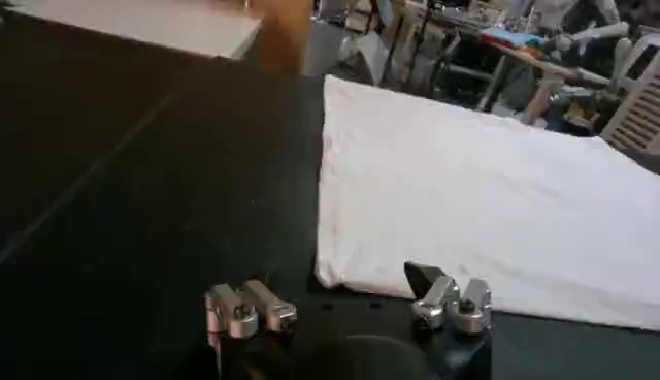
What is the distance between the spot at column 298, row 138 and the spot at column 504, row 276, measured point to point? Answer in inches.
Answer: approximately 10.6 in
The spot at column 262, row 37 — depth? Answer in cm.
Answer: approximately 112.8 cm
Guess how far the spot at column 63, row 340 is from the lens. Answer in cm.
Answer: approximately 18.1 cm
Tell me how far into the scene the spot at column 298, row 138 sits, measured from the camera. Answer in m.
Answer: approximately 0.426 m
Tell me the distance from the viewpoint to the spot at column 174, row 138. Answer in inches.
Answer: approximately 14.4 in
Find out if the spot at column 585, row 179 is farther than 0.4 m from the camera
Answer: yes
